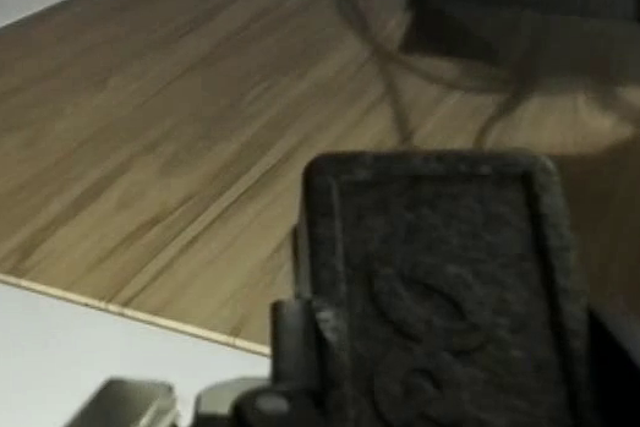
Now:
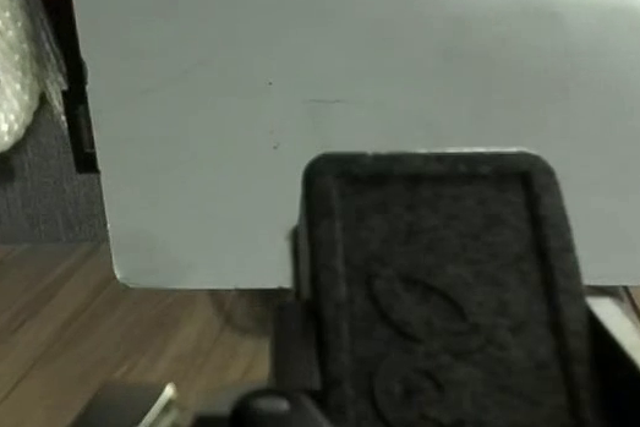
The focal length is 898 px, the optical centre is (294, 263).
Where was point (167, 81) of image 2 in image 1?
out of view
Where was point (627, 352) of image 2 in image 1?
on the gripper
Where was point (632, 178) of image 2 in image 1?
out of view
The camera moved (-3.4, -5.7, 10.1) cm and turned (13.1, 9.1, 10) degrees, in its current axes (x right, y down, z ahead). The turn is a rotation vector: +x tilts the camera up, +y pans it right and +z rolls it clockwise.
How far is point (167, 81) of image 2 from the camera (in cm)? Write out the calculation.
Match in image 1: out of view, so can't triangulate
Estimated depth ~ 32.9 cm
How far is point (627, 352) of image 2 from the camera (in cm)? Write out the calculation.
Match in image 1: it moves with the camera, so can't triangulate
Estimated depth ~ 14.3 cm
